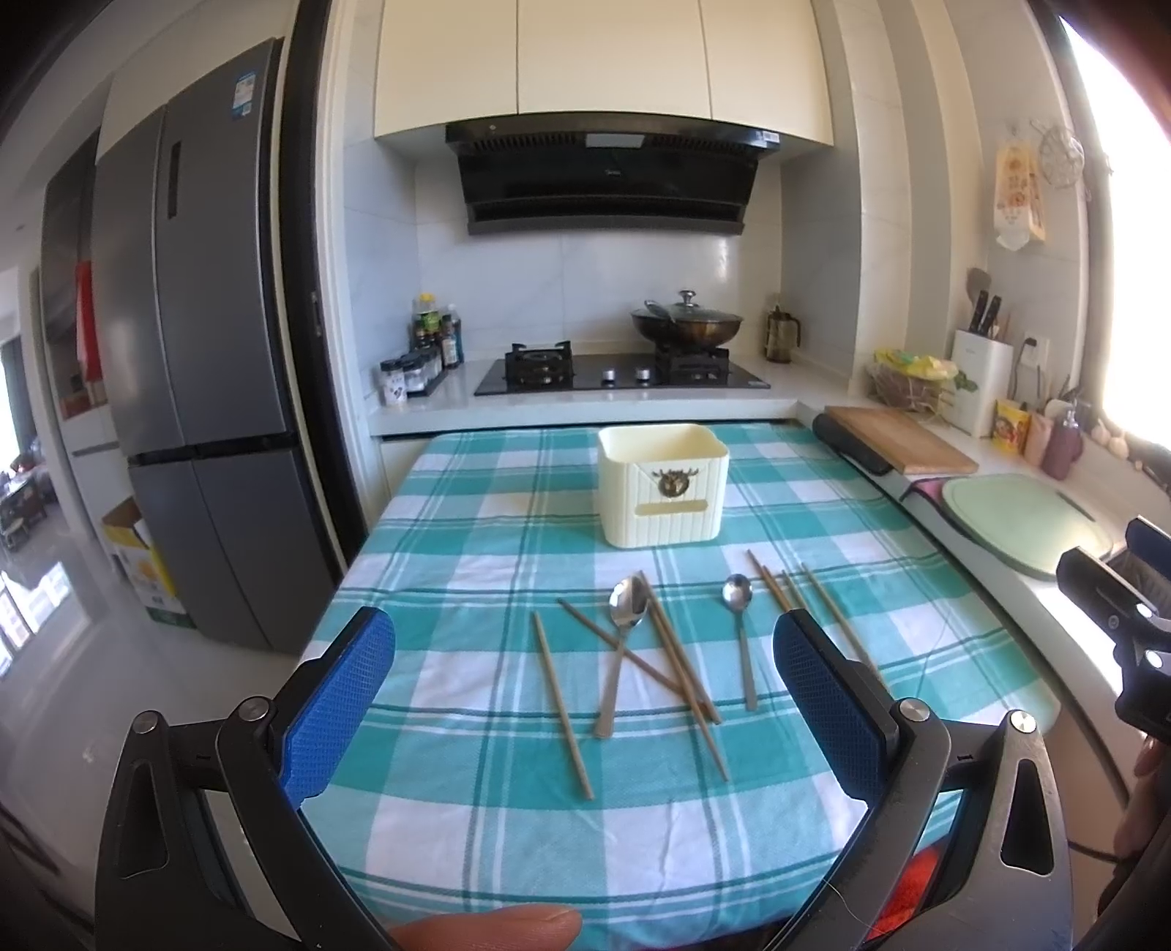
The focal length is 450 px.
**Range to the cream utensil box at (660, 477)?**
I'd estimate 54.1 cm.

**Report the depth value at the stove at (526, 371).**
Roughly 117.0 cm.

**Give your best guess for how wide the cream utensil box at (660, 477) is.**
The cream utensil box at (660, 477): about 16.1 cm.

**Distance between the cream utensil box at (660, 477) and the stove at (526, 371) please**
It's about 73.4 cm.

